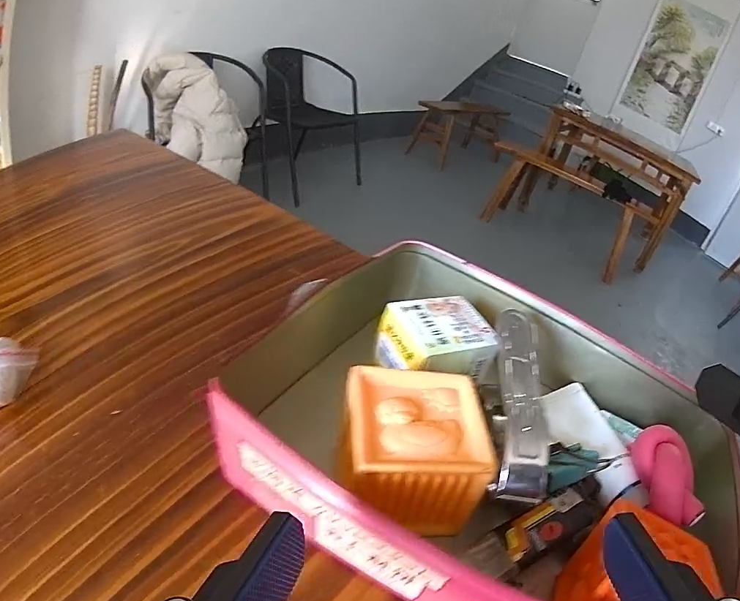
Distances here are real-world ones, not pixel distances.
Calculate the distance from the spot at <728, 517> to the spot at <530, 140>. Roughly is fine. Tell me briefly.
=> About 404 cm, straight-line.
If you measured straight from the spot at <159, 375> to the spot at <111, 519> with a ruler, what would you get? Roughly is fine. Answer in a sentence.
=> It's about 9 cm.
Depth reading at the spot at <530, 140>? Roughly is fine. Tell me briefly.
=> About 368 cm from the camera.
Pick the farther one: the spot at <263, 410> or the spot at <111, 519>. Answer in a sentence.
=> My answer is the spot at <263, 410>.
The spot at <334, 88> vs the spot at <159, 375>, which is nearer the lens? Tell me briefly.
=> Looks like the spot at <159, 375>.
